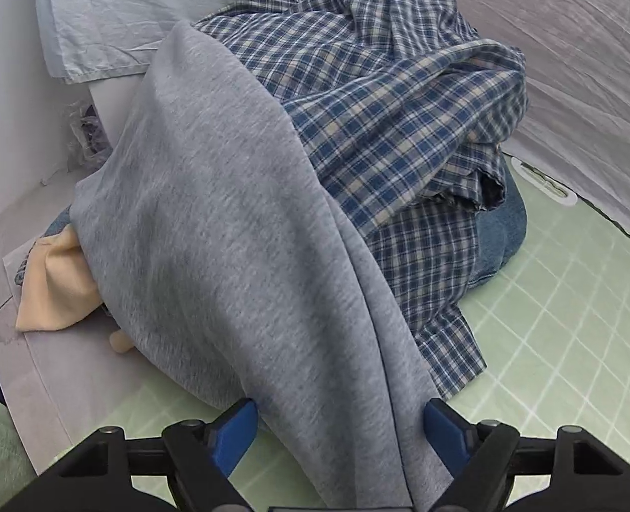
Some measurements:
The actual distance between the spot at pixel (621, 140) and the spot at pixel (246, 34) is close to 44 centimeters.
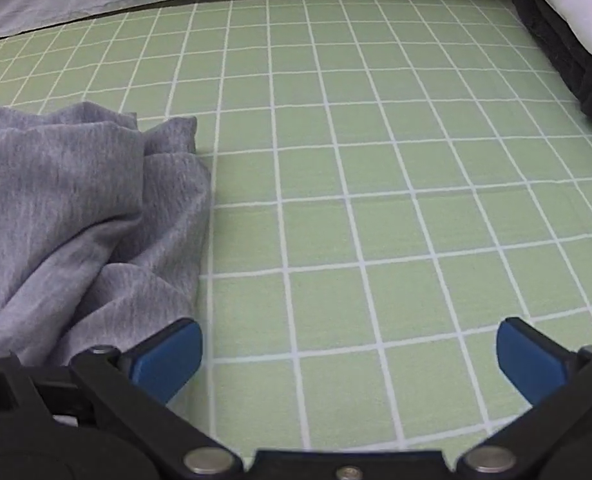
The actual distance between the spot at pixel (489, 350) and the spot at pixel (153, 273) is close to 16 centimeters.
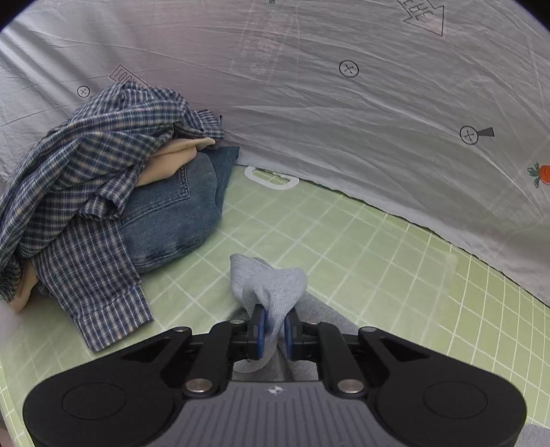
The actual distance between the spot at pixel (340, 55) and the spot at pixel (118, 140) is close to 31 centimeters.
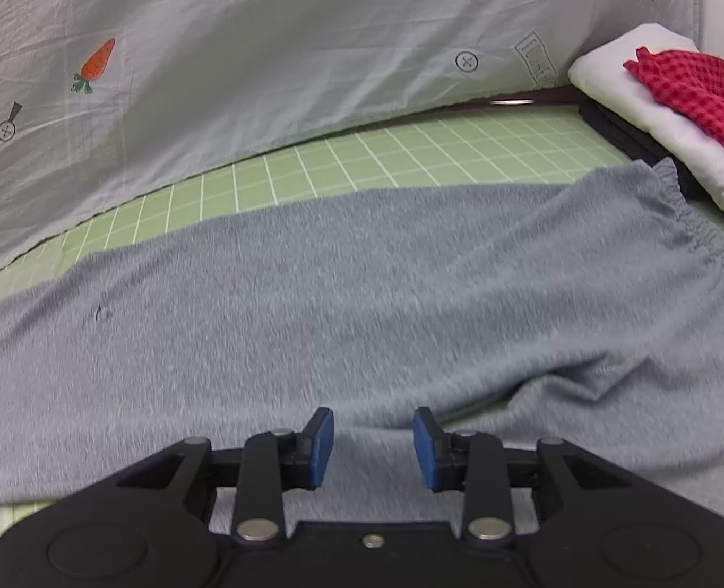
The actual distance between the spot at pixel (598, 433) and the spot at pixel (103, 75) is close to 56 centimeters.
